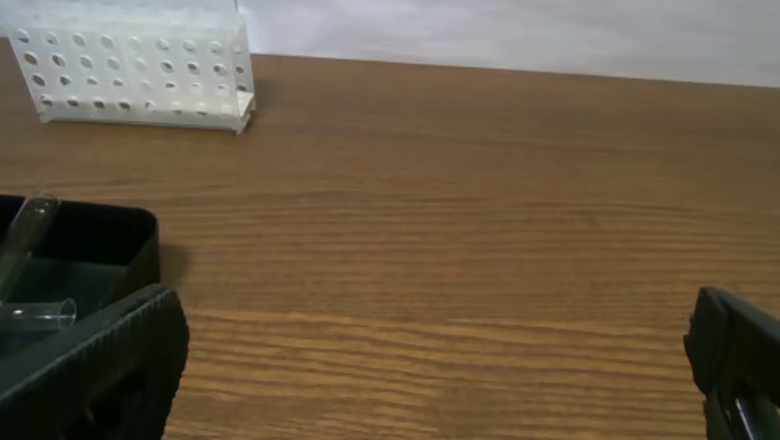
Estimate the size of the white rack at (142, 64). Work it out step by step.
Physical span ≈ 18.6 cm
Edges: (18, 59), (250, 71)
Apparent span = √((250 − 18)² + (71 − 59)²) = 232 px
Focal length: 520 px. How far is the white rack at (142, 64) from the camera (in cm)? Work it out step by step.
Distance from the camera = focal length × physical span / apparent span = 520 × 18.6 / 232 = 41.7 cm
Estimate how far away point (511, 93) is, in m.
0.579
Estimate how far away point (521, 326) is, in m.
0.310
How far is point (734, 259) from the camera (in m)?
0.375
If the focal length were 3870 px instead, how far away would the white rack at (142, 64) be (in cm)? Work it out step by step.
Distance from the camera = focal length × physical span / apparent span = 3870 × 18.6 / 232 = 310.3 cm
